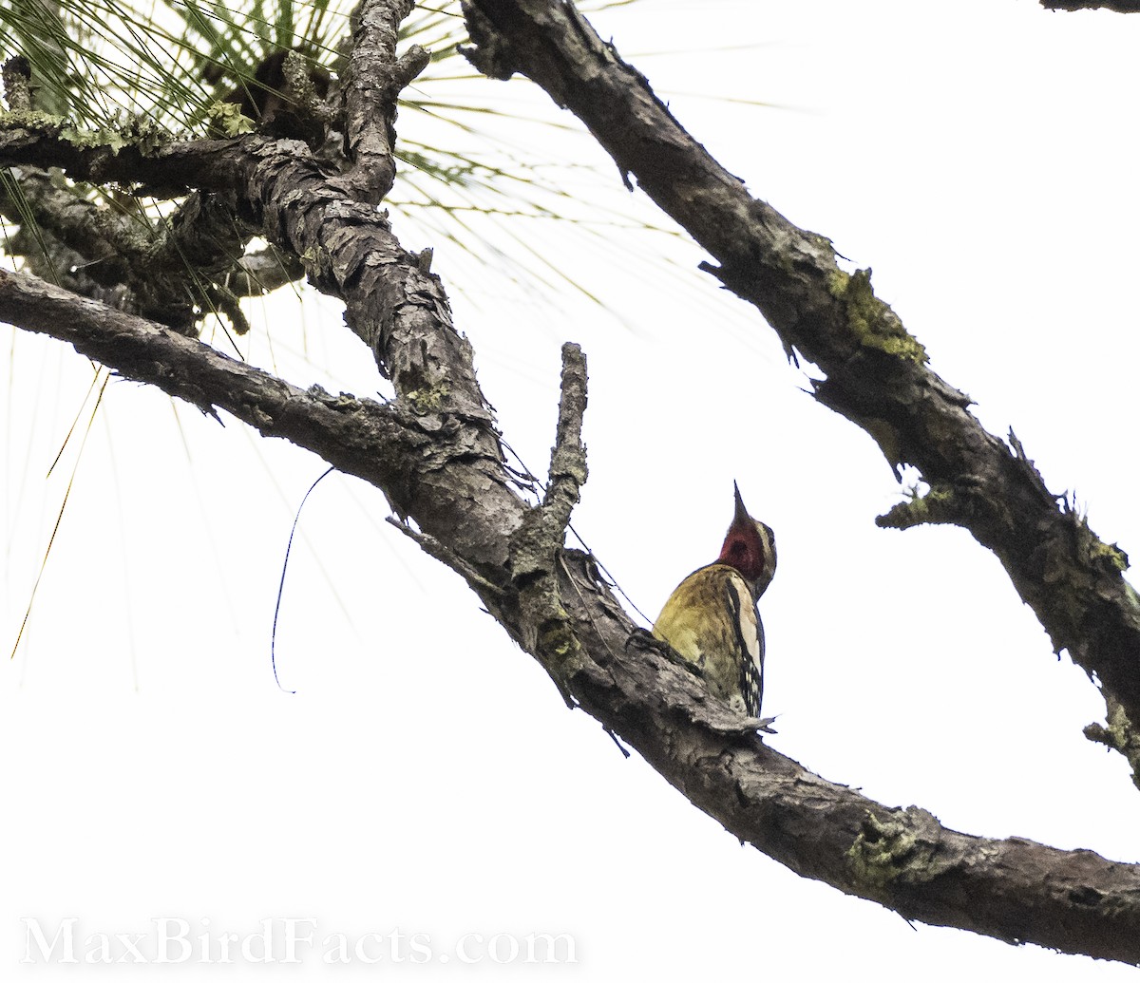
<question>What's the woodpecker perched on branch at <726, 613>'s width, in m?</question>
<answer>about 0.058 meters</answer>
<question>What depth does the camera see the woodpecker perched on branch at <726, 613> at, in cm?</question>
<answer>about 111.9 centimeters</answer>
